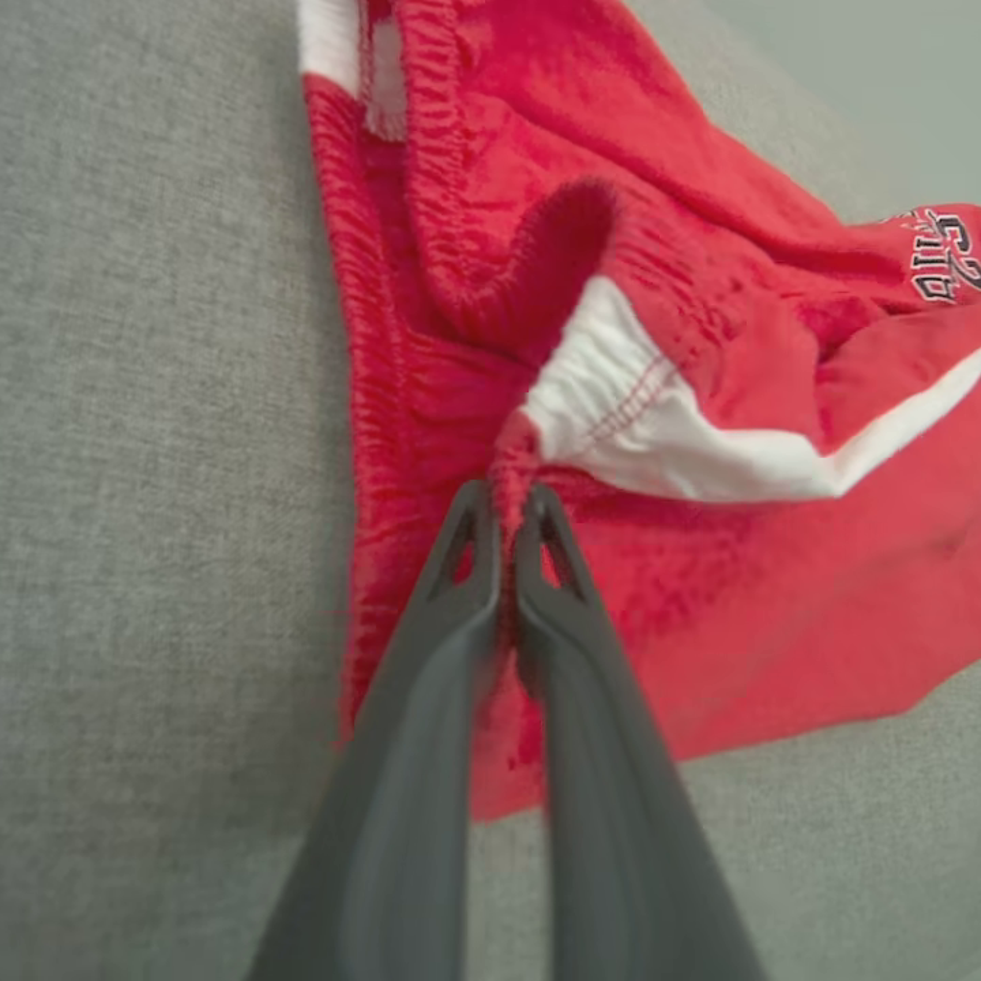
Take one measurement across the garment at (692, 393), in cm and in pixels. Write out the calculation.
True size ≈ 17.5 cm
Opposite edges: (692, 100), (692, 754)
Apparent size = 754 - 100 = 654 px
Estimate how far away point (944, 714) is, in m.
0.215
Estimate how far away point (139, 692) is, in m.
0.094
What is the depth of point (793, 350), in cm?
13.3
